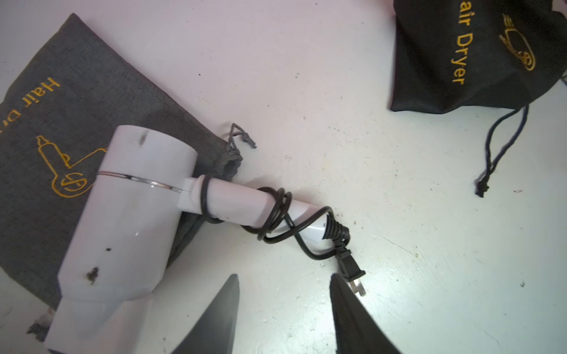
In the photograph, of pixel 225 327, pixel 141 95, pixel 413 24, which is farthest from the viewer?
pixel 413 24

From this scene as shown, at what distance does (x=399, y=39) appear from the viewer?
27.5 centimetres

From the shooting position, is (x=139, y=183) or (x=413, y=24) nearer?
(x=139, y=183)

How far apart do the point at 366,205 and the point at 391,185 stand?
0.131 ft

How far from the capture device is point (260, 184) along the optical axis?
221 millimetres

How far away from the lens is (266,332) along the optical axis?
18.9 cm

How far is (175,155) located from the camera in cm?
16.5

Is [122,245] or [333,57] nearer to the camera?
[122,245]

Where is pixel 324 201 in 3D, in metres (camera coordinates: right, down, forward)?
(0.044, 0.029, 0.222)

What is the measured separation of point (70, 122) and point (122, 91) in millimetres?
55

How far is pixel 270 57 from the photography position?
260mm

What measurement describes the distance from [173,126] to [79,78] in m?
0.108

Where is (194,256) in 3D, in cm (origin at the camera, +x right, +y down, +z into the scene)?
(-9.0, 7.8, 19.9)

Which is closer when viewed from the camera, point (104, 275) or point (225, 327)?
point (225, 327)

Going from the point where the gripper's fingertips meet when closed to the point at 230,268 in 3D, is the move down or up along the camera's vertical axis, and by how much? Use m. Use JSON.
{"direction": "down", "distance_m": 0.038}

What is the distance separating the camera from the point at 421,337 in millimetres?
199

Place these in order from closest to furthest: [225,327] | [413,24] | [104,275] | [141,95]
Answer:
1. [225,327]
2. [104,275]
3. [141,95]
4. [413,24]

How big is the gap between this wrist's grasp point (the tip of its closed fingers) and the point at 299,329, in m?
0.133

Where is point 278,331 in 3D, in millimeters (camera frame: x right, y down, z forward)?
(-6, 141, 190)

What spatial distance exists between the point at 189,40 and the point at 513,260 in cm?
45.9

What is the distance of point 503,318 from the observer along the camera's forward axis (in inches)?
8.24

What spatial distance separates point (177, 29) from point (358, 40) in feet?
0.800

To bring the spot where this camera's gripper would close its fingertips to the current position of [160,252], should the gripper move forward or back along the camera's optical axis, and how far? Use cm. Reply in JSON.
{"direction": "forward", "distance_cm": 6.3}

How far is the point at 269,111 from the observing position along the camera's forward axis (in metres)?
0.242

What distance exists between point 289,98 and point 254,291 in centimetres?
20.8

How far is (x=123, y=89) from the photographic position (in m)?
0.216

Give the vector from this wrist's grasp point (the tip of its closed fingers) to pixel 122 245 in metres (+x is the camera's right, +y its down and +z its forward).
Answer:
(-0.112, -0.004, 0.042)
